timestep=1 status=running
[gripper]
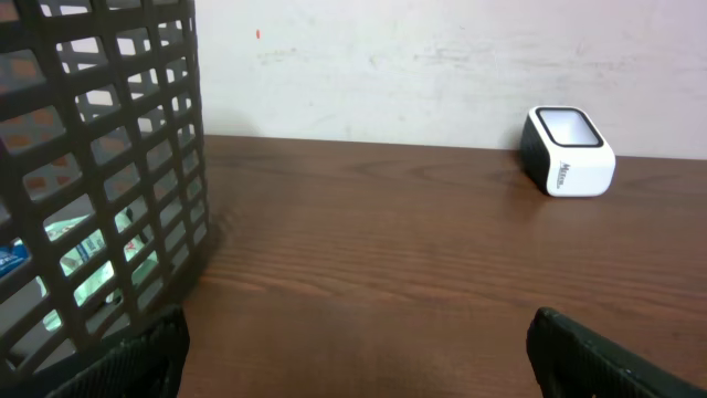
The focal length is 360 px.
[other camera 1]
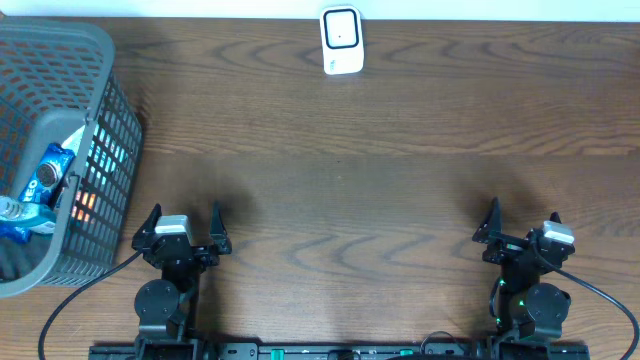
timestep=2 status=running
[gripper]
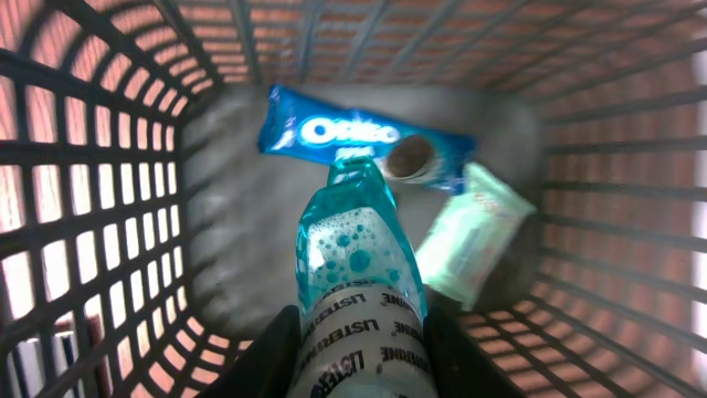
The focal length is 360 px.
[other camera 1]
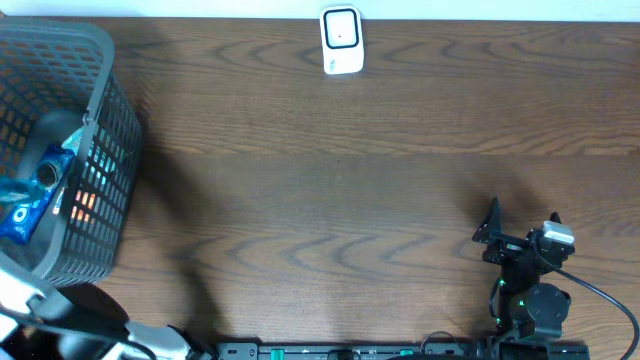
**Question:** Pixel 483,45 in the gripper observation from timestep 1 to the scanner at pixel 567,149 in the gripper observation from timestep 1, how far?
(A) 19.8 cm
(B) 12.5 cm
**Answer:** A

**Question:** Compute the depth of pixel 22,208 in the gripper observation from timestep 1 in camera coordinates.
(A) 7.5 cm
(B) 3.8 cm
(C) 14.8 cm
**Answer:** C

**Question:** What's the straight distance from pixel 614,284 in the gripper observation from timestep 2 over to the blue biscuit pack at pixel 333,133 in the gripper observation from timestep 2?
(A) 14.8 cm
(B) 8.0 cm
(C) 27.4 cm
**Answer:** C

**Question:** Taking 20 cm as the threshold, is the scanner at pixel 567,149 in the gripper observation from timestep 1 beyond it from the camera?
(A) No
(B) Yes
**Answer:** B

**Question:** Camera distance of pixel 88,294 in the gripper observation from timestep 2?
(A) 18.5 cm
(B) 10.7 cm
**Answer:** A

